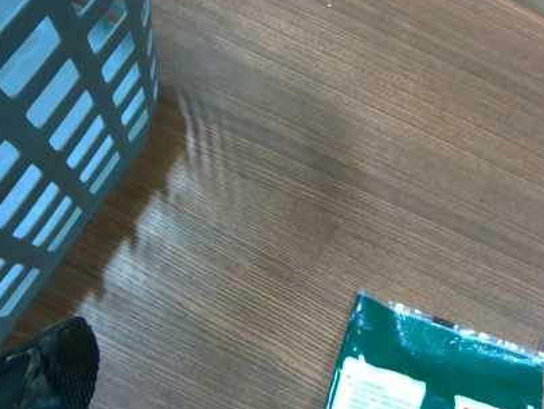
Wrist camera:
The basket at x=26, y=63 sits 12.7 centimeters from the gripper's fingertips.
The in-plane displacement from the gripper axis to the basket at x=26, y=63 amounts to 9.5 centimeters to the left and 4.6 centimeters up.
